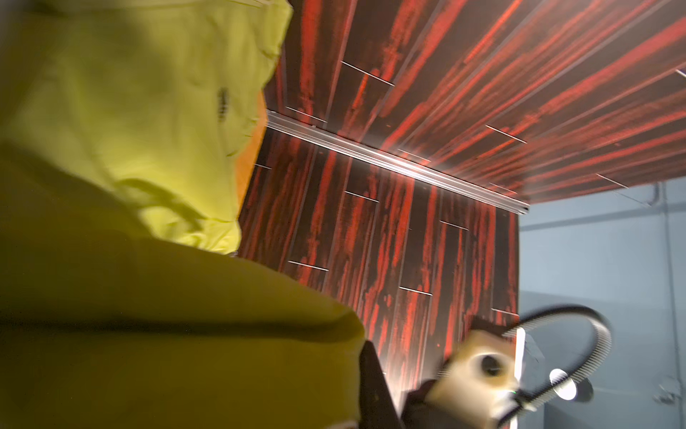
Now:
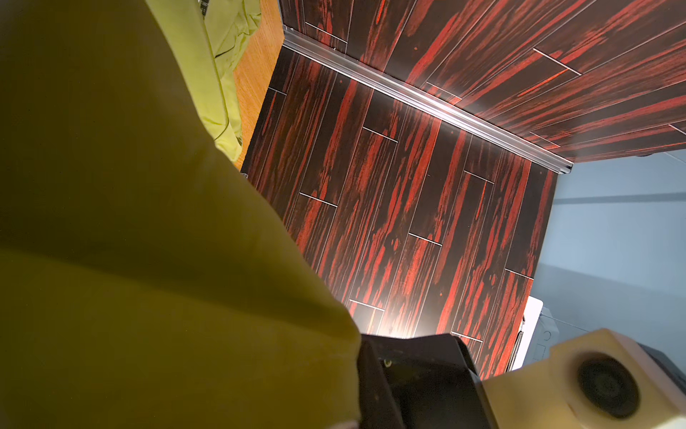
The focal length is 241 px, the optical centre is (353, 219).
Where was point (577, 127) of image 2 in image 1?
[528, 178]
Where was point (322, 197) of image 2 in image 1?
[311, 263]
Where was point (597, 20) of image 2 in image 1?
[532, 107]
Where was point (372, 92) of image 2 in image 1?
[350, 160]
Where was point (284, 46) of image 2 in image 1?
[267, 126]
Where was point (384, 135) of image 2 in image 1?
[366, 196]
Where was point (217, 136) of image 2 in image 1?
[224, 233]
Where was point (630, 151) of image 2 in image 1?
[572, 193]
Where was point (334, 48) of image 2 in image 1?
[313, 126]
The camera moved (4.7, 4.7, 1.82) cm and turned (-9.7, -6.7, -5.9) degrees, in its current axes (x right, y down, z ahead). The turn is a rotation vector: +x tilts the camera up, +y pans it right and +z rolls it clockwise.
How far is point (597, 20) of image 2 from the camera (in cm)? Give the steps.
Match in image 1: (532, 107)
Lens distortion: small, but non-square pixels can throw off triangulation
Depth ≈ 35.8 cm
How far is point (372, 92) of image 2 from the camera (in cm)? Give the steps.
Match in image 1: (350, 160)
Lens distortion: small, but non-square pixels can throw off triangulation
Depth ≈ 69.8 cm
